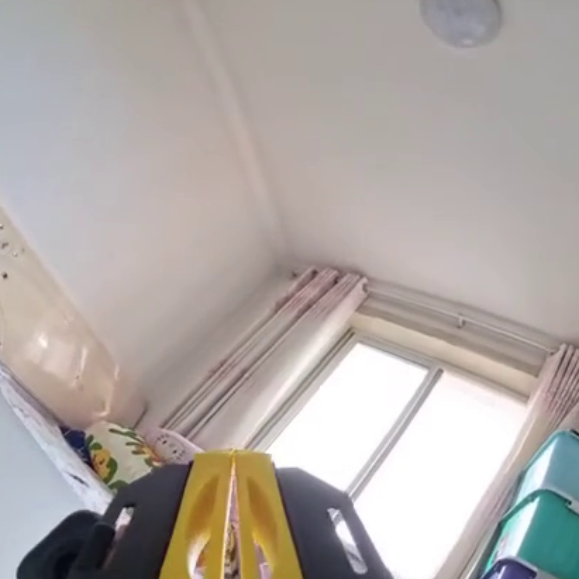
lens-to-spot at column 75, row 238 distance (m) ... 2.33
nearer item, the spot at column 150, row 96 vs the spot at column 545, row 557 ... spot at column 545, row 557
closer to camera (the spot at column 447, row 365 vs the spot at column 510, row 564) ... spot at column 510, row 564
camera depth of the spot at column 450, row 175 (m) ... 2.49
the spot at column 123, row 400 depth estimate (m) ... 2.69
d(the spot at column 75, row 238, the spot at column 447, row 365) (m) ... 2.73
